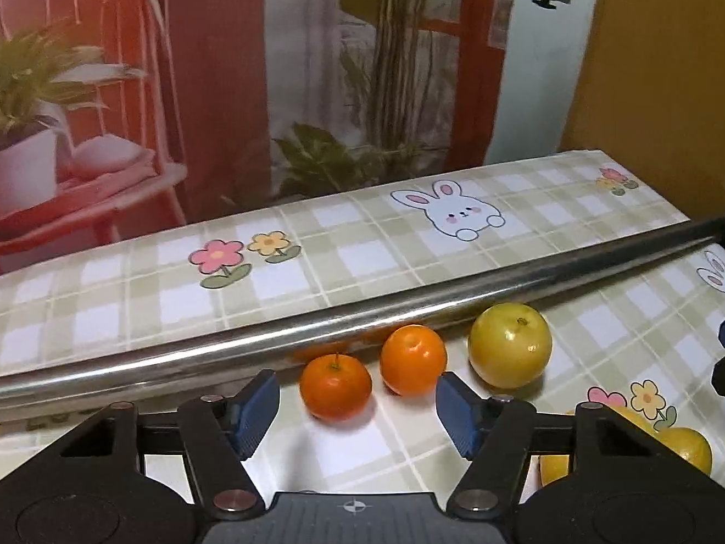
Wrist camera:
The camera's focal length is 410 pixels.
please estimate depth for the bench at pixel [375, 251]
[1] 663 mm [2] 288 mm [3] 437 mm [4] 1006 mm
2
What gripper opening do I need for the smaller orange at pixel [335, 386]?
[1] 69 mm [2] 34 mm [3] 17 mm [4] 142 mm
2
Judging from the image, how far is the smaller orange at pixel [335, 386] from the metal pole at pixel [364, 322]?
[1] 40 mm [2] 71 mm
1
